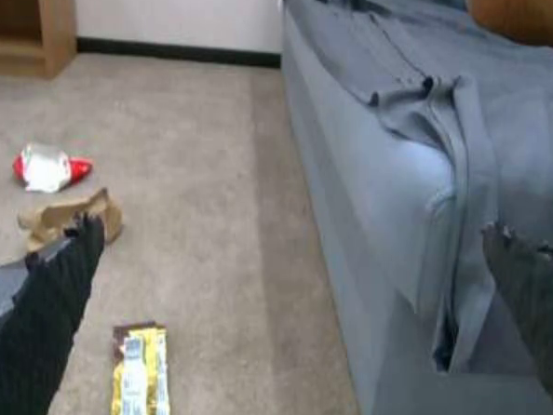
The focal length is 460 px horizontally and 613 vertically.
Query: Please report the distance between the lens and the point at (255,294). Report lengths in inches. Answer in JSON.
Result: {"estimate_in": 30.8}
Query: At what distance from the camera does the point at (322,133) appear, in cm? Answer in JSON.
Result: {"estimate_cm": 81.8}
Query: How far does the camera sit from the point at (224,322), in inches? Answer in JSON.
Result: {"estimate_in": 28.4}
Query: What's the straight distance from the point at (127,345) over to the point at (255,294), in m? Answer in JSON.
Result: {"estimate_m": 0.232}
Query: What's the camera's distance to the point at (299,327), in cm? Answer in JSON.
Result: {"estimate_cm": 72.9}
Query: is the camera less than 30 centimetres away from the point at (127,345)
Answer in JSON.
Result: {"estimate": false}
